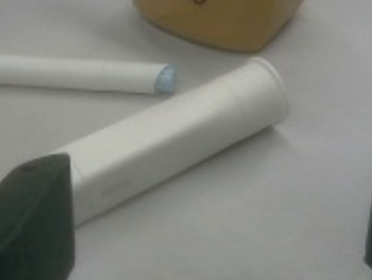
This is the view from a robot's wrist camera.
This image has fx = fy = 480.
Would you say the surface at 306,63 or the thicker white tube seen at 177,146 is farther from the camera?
the surface at 306,63
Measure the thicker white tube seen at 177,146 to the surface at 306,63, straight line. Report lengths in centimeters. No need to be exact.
I'd say 9 centimeters.
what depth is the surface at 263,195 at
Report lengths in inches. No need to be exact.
I'd estimate 7 inches.
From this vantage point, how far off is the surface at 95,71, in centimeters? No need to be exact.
20 centimeters or so.
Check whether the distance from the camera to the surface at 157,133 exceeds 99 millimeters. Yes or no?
Yes
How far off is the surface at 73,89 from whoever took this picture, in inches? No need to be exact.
Roughly 8 inches from the viewpoint.
